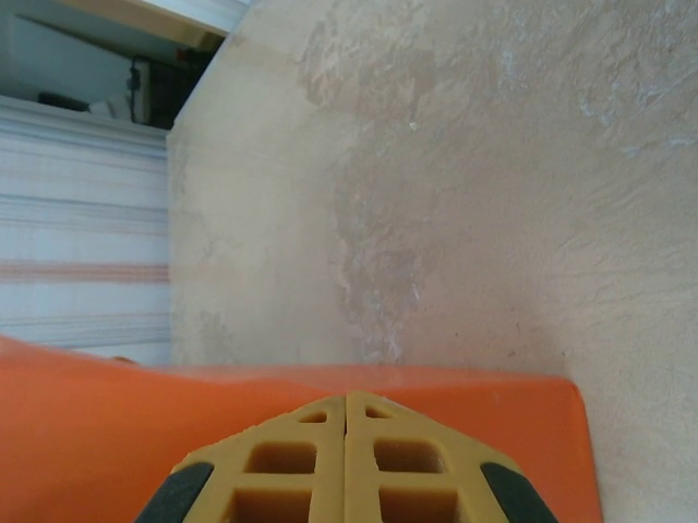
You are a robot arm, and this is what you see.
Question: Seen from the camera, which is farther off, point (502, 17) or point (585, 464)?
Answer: point (502, 17)

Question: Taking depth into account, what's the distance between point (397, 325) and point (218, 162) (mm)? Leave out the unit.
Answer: 383

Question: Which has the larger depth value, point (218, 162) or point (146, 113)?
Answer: point (146, 113)

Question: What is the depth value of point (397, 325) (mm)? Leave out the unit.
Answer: 284

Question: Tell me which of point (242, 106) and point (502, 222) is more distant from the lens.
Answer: point (242, 106)

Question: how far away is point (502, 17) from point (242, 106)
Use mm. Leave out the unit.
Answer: 349

